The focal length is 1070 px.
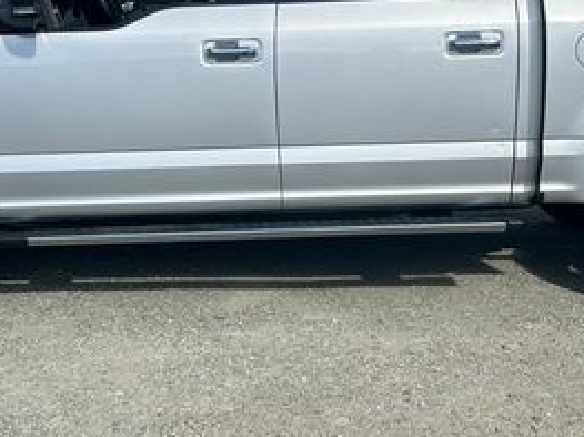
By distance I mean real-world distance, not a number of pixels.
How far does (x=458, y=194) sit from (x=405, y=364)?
0.98 metres

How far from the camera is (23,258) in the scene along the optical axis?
238 inches

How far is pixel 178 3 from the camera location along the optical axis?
4.94m

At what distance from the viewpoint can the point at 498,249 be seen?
6193 mm

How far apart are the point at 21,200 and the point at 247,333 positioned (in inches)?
48.1

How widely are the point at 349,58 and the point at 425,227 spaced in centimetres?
85

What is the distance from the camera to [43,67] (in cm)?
482

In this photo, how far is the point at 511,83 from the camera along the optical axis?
16.0ft

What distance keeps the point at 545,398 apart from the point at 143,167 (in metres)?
2.05

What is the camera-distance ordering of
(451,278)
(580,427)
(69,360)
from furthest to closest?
(451,278), (69,360), (580,427)

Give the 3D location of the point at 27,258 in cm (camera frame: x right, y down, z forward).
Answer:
(-147, 22, 603)

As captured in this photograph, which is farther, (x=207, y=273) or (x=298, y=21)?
(x=207, y=273)

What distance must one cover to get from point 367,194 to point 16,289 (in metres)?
1.87

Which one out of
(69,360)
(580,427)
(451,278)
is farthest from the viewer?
(451,278)

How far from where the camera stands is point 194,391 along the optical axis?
4259 millimetres

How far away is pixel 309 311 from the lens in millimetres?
5131

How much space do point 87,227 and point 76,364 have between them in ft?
2.60

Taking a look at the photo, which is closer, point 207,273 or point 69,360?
point 69,360

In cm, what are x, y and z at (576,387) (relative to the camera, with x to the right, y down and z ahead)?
(112, 66, 424)

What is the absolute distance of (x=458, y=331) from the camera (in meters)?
4.86

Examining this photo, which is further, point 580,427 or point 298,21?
point 298,21

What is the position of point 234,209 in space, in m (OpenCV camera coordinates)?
(-0.27, -0.04, 5.04)

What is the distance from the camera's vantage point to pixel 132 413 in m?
4.07
